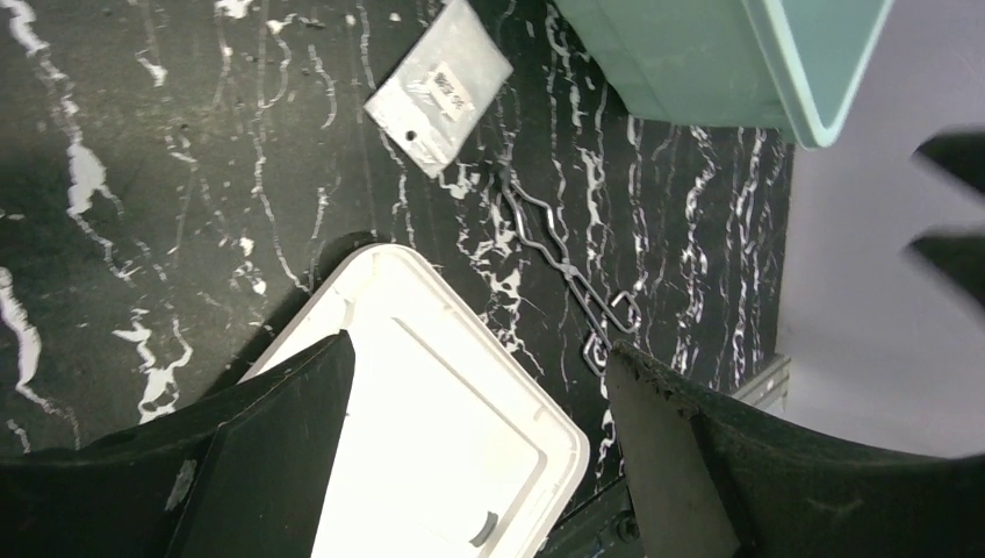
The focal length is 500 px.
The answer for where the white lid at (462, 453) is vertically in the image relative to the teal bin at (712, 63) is down.
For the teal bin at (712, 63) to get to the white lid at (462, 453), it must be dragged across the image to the left.
